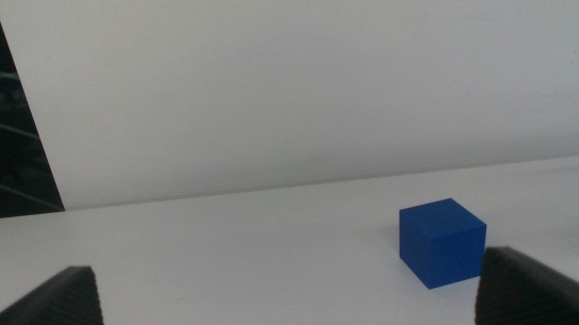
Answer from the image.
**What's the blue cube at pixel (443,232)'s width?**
0.075 m or so.

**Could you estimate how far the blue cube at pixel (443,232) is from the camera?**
0.389 m, roughly.

